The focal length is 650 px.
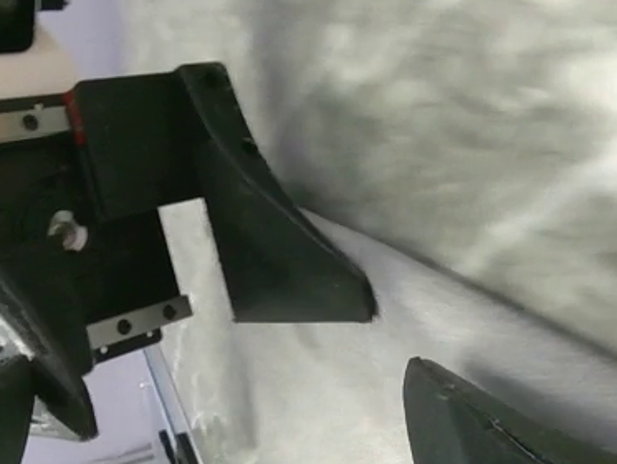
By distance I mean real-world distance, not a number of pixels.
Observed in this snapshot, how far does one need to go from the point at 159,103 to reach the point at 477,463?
0.187m

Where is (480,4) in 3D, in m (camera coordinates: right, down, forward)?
(0.037, -0.049, 0.150)

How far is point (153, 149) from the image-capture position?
24.4 cm

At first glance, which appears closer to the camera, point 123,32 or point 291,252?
point 291,252

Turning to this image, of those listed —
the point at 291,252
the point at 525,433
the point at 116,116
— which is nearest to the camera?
the point at 525,433

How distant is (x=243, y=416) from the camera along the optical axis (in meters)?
0.401

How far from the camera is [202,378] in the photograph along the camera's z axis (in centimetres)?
49.7

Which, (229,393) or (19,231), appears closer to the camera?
(19,231)

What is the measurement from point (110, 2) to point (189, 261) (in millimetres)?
242

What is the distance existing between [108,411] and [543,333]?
78.1 centimetres

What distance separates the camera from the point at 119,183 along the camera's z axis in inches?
9.21

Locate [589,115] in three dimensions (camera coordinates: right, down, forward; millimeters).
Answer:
(52, -21, 129)

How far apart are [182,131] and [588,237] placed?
163 millimetres

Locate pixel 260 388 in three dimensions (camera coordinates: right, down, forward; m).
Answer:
(-0.027, 0.087, 0.355)

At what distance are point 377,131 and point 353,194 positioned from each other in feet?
0.088

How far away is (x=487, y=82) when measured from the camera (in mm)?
152

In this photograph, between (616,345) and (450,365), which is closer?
(616,345)

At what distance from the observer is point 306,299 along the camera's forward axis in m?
0.213

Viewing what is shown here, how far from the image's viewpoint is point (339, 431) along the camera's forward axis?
0.840ft

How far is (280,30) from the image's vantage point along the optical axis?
0.248m

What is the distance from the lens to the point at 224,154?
0.232 m

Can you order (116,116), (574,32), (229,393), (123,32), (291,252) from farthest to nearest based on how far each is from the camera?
(123,32) > (229,393) > (116,116) > (291,252) > (574,32)

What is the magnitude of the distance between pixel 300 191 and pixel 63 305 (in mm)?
100
